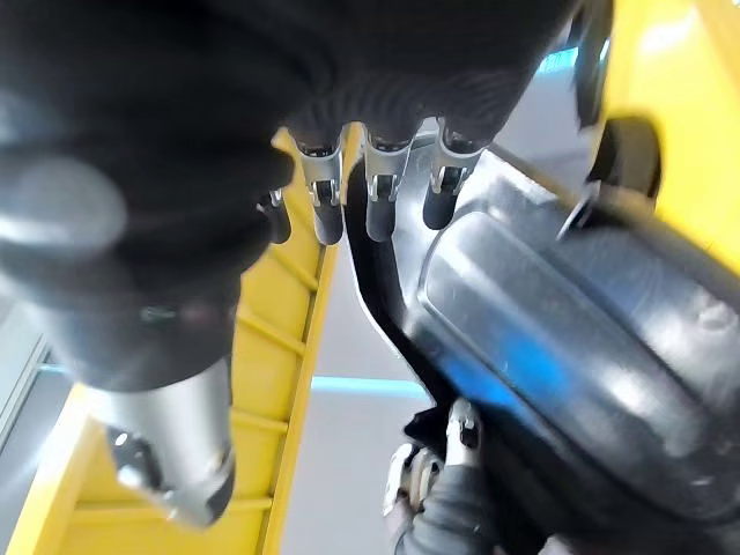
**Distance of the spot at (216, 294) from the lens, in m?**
Close to 0.070m.

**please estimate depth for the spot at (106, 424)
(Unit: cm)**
It's about 7.7cm away.

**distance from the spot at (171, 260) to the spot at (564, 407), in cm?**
~23.5cm

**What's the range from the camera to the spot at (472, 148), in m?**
I'd estimate 0.105m.

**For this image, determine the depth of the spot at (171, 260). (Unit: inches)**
I'd estimate 2.3in.

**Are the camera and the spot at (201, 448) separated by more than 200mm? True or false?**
False

